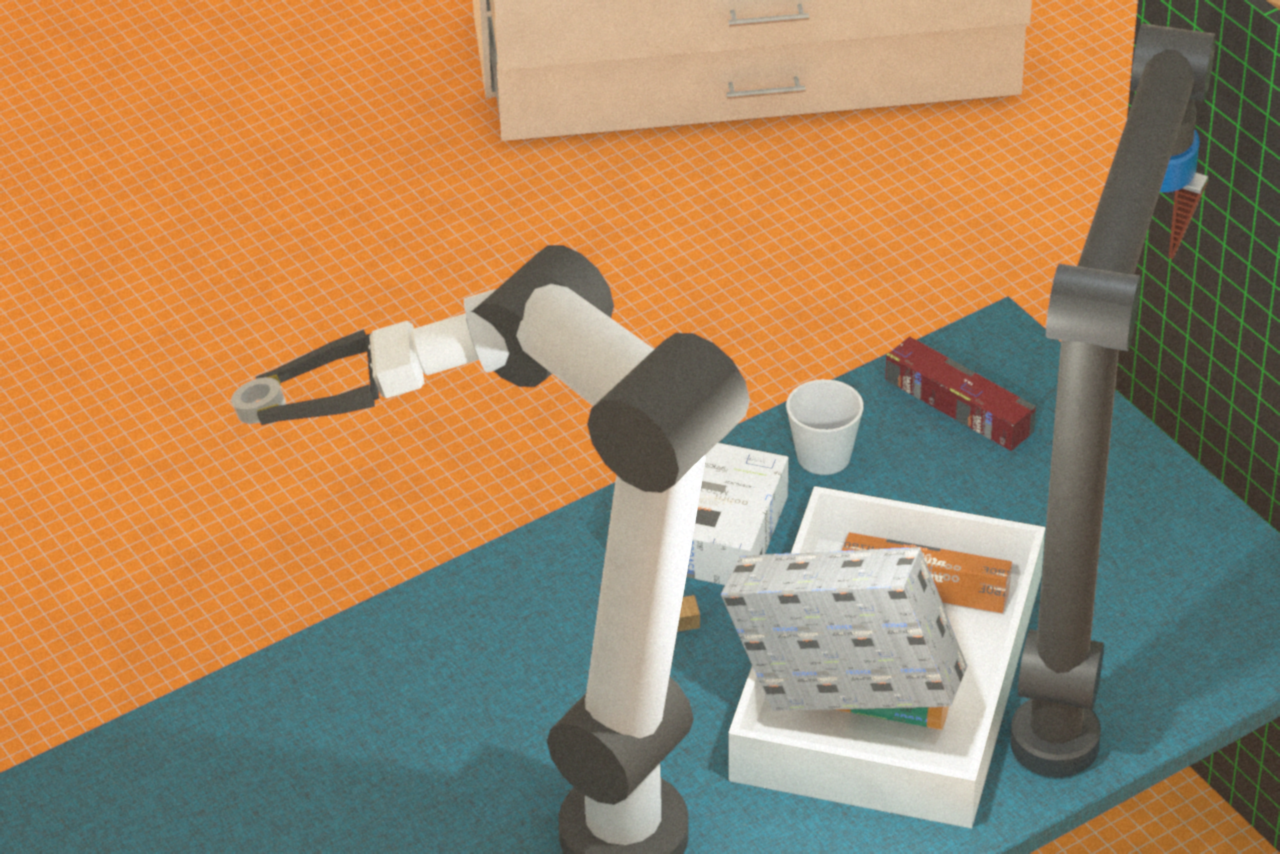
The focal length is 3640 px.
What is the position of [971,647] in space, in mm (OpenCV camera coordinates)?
(361, 240, 3961)

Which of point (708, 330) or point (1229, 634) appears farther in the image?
point (708, 330)

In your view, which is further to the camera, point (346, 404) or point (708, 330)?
point (708, 330)

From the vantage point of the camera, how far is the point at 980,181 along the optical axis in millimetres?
5737

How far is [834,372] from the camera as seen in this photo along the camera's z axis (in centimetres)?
541.7

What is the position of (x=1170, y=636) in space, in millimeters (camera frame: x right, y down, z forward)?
(579, 229, 3972)

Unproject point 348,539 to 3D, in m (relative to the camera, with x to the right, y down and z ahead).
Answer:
(-0.415, 0.160, 5.179)

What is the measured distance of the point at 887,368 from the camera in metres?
4.268

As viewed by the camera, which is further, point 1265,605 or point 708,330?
point 708,330

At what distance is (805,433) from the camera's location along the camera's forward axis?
4119 millimetres

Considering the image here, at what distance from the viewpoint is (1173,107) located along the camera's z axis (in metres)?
3.721

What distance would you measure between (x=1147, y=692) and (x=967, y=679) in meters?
0.193

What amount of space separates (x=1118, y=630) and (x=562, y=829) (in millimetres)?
676

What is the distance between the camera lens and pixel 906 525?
13.244 feet

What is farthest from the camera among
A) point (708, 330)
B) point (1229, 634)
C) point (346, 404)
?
point (708, 330)

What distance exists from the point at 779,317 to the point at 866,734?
171.1 cm

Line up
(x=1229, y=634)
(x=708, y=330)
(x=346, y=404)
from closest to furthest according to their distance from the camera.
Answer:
(x=346, y=404) < (x=1229, y=634) < (x=708, y=330)

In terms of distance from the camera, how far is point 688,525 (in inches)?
133.61

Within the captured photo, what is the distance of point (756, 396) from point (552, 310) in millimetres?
1826

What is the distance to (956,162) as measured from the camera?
577.3 centimetres

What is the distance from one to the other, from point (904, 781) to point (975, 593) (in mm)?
307

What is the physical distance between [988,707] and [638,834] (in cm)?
39.4

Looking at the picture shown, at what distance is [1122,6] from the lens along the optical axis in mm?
6065
